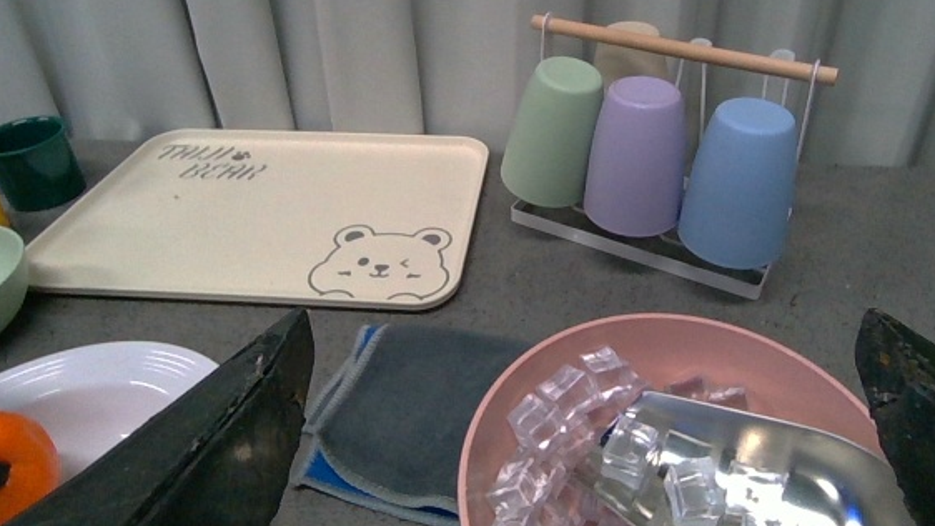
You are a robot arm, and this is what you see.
> how far left or right do the fingers have to go to be in line with the grey cloth seen at (x=391, y=416)
Answer in m. Format: JSON Use signs: + is right.
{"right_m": -0.087}
> Determine if the end effector, advanced 0.1 metres along its pointing direction, would still be short of the grey cloth seen at (x=391, y=416). Format: JSON
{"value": true}
> Tell me the up/down offset of the grey cloth seen at (x=391, y=416) relative to the end effector's line of sight in the wrist image. Answer in m. Format: JSON Count up as positive.
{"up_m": -0.270}
